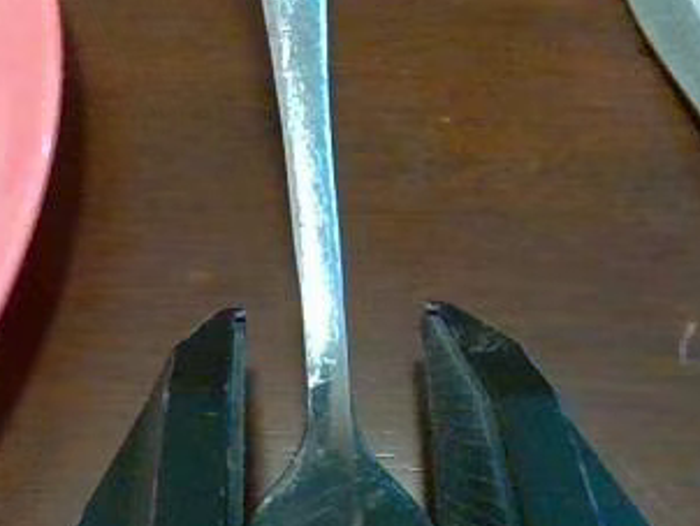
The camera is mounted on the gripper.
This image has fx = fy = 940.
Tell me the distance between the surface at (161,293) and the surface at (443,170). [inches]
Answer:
1.7 inches.
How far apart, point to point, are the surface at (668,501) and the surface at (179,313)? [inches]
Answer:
2.5 inches.
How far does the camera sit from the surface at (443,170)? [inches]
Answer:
5.4 inches.
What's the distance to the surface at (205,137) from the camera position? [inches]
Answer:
5.4 inches.
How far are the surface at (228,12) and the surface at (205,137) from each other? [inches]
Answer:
1.0 inches.
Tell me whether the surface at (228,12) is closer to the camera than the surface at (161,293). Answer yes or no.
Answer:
No.
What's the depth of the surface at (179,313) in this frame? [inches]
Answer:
4.9 inches.
